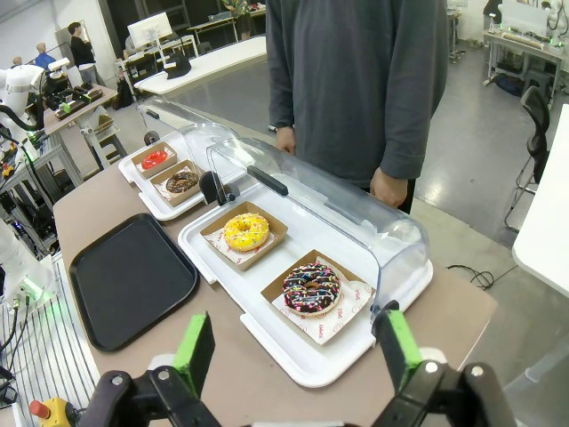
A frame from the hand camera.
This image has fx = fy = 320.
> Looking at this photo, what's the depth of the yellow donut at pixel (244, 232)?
about 62.3 centimeters
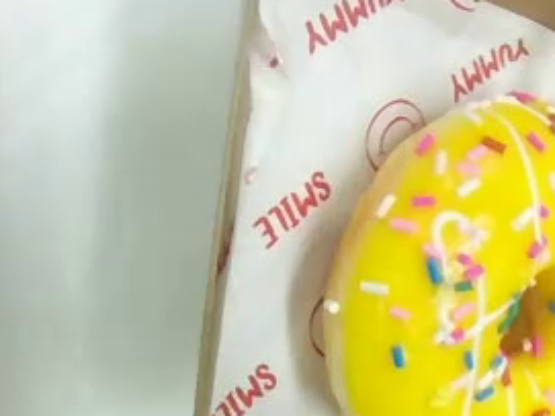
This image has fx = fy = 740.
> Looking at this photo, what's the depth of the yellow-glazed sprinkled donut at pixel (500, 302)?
about 13.4 centimeters
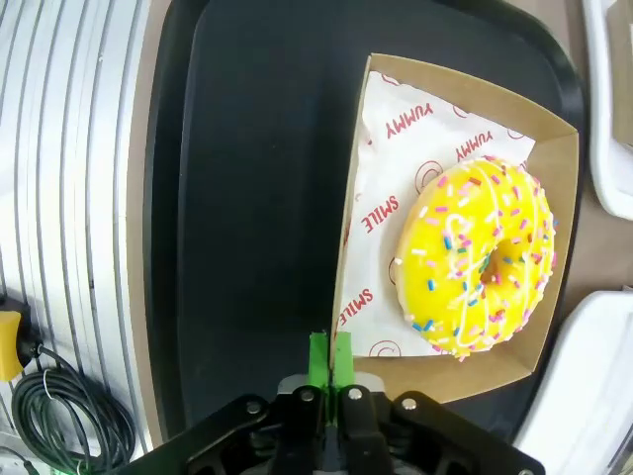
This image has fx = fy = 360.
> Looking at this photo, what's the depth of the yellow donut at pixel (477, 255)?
about 12.7 centimeters
